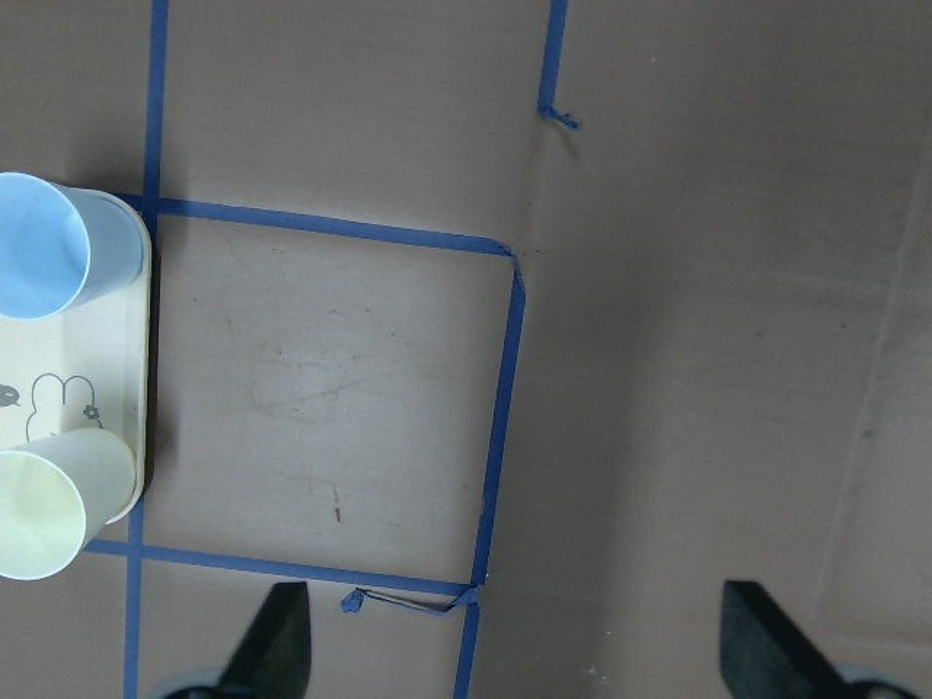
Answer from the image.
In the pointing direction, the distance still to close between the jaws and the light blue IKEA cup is 0.282 metres.
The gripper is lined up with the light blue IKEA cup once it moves 0.271 metres to the left and 0.097 metres up.
